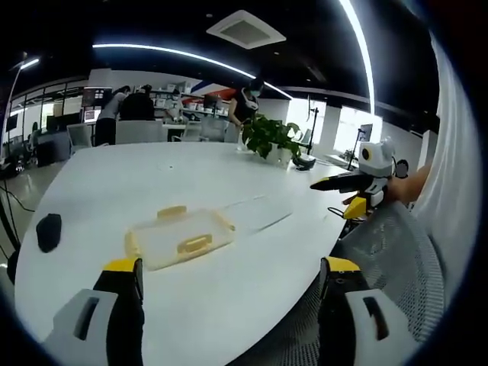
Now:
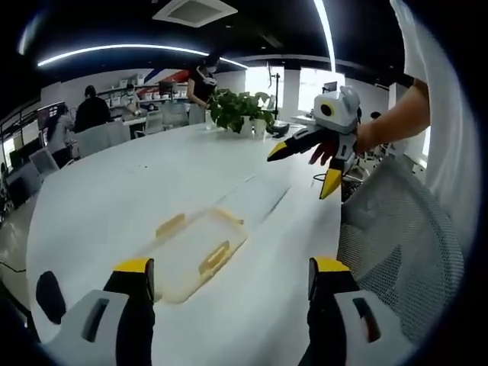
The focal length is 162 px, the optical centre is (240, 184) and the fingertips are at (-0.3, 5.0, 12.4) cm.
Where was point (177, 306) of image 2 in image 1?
[148, 271]
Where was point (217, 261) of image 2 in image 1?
[196, 247]
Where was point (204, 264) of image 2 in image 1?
[183, 244]
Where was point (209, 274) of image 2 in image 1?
[186, 256]
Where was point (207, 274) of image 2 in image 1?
[185, 255]
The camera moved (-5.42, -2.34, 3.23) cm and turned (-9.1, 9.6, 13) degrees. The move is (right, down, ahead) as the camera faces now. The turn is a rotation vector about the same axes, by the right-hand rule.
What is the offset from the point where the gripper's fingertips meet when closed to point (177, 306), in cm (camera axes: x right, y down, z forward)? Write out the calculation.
In image 1: (148, 271)
Lens distortion: large, but it has little effect on this depth
Without the rotation = (148, 271) rotated by (9.1, -9.6, -13) degrees = (139, 269)
Disparity in x = 139 − 177 = -38 px
Pixels from centre = 139 − 240 = -101 px
Depth = (focal length × move right − pixels from centre × move ahead) ÷ disparity = (162 × (-5.42) − (-101) × 3.23) ÷ (-38) = (-878.04 − (-326.23)) ÷ (-38) = -551.81 ÷ (-38) = 14.5 cm
Right of the camera ≈ -7.7 cm
Down from the camera ≈ 15.0 cm
From the fingertips = (right, down, depth) − fingertips = (-7.7, 15.0, 14.5) − (-0.3, 5.0, 12.4) = (-7.4, 10.0, 2.1) cm
Would the fingertips close on that exact spot? no
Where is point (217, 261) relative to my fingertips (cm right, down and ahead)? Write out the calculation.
In image 1: (196, 247)
Lens distortion: small
Without the rotation = (196, 247) rotated by (9.1, -9.6, -13) degrees = (181, 233)
Disparity in x = 181 − 217 = -36 px
Pixels from centre = 181 − 240 = -59 px
Depth = (focal length × move right − pixels from centre × move ahead) ÷ disparity = (162 × (-5.42) − (-59) × 3.23) ÷ (-36) = (-878.04 − (-190.57)) ÷ (-36) = -687.47 ÷ (-36) = 19.1 cm
Right of the camera ≈ -2.9 cm
Down from the camera ≈ 9.9 cm
From the fingertips = (right, down, depth) − fingertips = (-2.9, 9.9, 19.1) − (-0.3, 5.0, 12.4) = (-2.6, 4.9, 6.7) cm
Would the fingertips close on that exact spot? no
